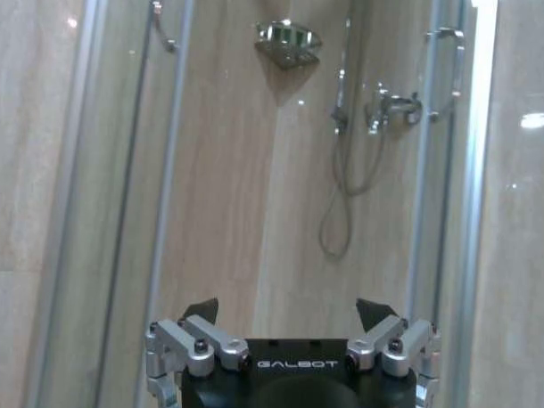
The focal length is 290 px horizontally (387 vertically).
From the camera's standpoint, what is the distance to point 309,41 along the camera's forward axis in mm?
1356

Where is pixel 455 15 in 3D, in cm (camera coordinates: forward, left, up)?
(65.0, -41.1, 31.7)

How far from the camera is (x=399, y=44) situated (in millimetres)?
1119

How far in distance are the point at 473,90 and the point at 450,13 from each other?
0.34 metres

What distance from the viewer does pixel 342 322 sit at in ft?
3.65

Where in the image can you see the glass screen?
(128, 172)

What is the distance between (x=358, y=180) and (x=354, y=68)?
36.1 centimetres

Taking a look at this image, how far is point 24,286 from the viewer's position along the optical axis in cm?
76.3

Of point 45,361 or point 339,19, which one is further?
point 339,19

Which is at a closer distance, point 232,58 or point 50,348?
point 50,348

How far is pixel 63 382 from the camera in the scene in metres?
0.75

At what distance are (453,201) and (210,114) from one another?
906mm

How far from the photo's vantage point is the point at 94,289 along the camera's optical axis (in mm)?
818

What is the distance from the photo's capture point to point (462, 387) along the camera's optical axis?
85.7cm

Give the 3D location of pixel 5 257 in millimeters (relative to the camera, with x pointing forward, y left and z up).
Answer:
(735, 677, -102)

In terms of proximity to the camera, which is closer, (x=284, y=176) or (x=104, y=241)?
(x=104, y=241)

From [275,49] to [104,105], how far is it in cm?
79.6

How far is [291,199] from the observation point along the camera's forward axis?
134.6 centimetres
